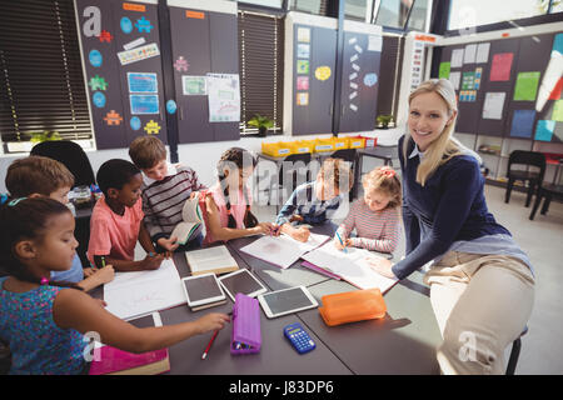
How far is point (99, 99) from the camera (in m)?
3.234
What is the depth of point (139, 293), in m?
1.191
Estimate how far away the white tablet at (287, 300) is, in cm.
115.7
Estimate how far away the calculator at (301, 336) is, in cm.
96.7
